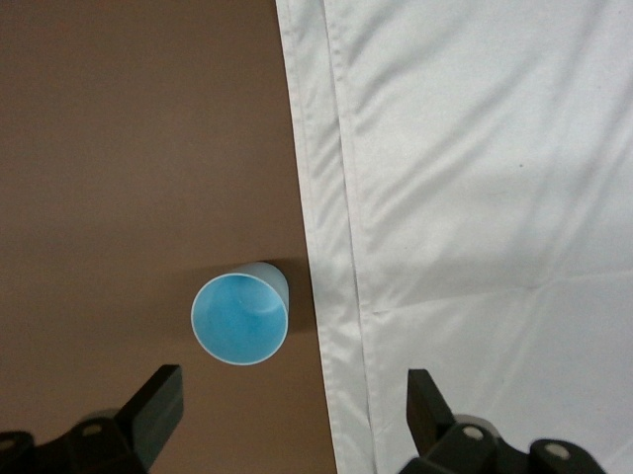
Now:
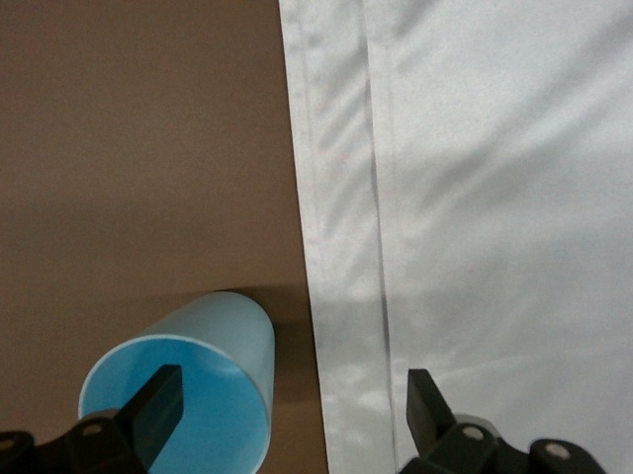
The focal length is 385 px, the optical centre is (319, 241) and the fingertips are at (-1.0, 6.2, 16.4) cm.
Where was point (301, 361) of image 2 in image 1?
[304, 304]
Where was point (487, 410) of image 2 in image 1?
[421, 334]
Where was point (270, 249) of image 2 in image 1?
[285, 236]
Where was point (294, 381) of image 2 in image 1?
[300, 317]
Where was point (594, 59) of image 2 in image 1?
[469, 124]
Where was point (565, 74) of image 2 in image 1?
[452, 132]
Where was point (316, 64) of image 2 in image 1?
[310, 129]
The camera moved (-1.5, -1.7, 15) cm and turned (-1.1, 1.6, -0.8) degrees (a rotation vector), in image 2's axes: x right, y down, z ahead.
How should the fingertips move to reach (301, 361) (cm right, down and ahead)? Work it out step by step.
Same point in image 1: (304, 304)
Lens distortion: small
Corrected for the turn = (304, 304) rotated by (1.1, -1.6, 0.8) degrees = (292, 296)
Shift in y = 296 − 361 = -65 px
Pixels from centre = 296 − 241 = 55 px
Depth = (focal length × move down − pixels from centre × move ahead) / shift = (385 × (-1.7) − 55 × 15) / (-65) = (-654.5 − 825) / (-65) = -1479.5 / (-65) = 22.8 cm
Right of the camera = (x − centre x) × depth / focal length = (301 − 319) × 22.8 / 385 = -1.1 cm
Down from the camera = (y − centre y) × depth / focal length = (361 − 241) × 22.8 / 385 = 7.1 cm
Offset = (right, down, depth) − fingertips = (-1.1, 7.1, 22.8) − (-1.0, 6.2, 16.4) = (-0.1, 0.9, 6.4) cm
Would the fingertips close on that exact spot? no
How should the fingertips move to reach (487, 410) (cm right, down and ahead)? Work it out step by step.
Same point in image 1: (421, 334)
Lens distortion: small
Corrected for the turn = (421, 334) rotated by (1.1, -1.6, 0.8) degrees = (408, 327)
Shift in y = 327 − 410 = -83 px
Pixels from centre = 327 − 241 = 86 px
Depth = (focal length × move down − pixels from centre × move ahead) / shift = (385 × (-1.7) − 86 × 15) / (-83) = (-654.5 − 1290) / (-83) = -1944.5 / (-83) = 23.4 cm
Right of the camera ≈ 10.3 cm
Down from the camera ≈ 10.4 cm
Offset = (right, down, depth) − fingertips = (10.3, 10.4, 23.4) − (-1.0, 6.2, 16.4) = (11.3, 4.2, 7.0) cm
Would the fingertips close on that exact spot? no
